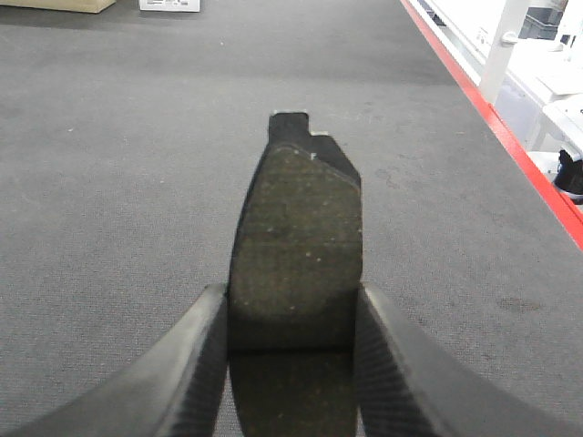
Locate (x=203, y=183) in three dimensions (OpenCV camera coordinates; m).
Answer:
(-0.105, -0.025, 0.543)

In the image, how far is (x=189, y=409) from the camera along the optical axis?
0.247ft

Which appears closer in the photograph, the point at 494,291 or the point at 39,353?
the point at 39,353

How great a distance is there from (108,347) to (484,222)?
40.7cm

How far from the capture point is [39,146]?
0.585 m

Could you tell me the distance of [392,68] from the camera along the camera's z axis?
2.918 ft

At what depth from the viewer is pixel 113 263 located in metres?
0.430

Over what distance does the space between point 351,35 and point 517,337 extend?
2.694 ft

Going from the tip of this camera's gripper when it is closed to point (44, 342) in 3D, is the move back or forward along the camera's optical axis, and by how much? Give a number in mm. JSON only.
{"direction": "forward", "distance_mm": 241}

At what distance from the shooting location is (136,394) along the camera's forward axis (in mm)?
68

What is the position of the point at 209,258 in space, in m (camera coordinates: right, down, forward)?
(-0.080, 0.053, 0.444)

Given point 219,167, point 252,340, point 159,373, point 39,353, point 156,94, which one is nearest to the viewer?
point 159,373

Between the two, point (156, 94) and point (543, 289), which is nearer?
point (543, 289)

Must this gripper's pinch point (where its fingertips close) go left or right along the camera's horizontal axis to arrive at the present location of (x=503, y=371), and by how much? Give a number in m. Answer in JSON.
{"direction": "right", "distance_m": 0.171}

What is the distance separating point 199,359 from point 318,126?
618mm

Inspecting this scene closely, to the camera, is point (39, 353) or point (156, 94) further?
point (156, 94)

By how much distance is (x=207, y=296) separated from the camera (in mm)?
105

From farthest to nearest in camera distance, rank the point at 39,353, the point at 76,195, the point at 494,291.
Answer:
the point at 76,195, the point at 494,291, the point at 39,353

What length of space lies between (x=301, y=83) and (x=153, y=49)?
0.312 m

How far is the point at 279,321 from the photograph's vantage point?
0.116m

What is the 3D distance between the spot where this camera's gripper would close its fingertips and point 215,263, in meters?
0.328

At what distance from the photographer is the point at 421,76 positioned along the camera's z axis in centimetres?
86.4

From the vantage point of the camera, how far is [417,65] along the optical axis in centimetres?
91.2

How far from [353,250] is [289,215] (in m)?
0.019

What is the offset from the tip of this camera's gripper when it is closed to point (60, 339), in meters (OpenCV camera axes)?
(-0.184, 0.078, 0.244)

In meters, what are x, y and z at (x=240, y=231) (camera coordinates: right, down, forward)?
(-0.013, 0.007, 0.115)

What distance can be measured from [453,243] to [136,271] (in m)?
0.325
